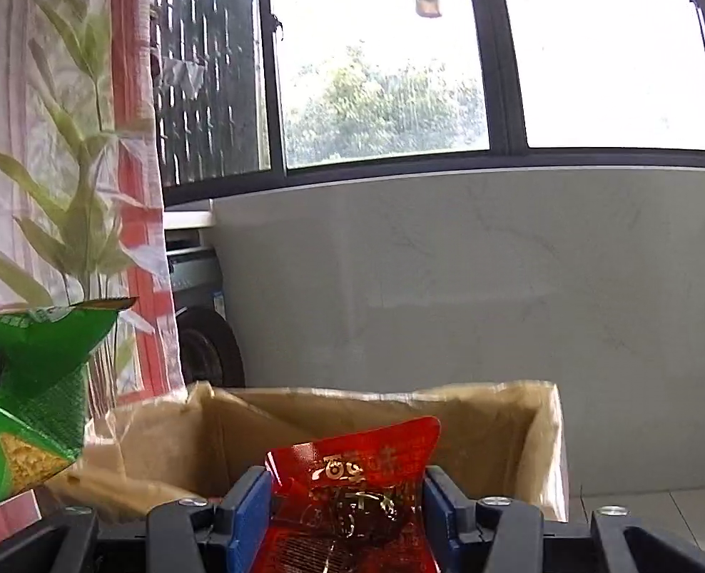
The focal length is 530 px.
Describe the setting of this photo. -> Indoors, beside a wall with windows
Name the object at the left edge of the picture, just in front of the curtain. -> A green snack bag
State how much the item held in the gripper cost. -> Can't tell from the photo
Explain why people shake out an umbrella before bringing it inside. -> Shaking it removes rainwater so that it doesn't drip on the floor.
How far is pixel column 162, row 492 from where the picture was taken? -> 0.23 m
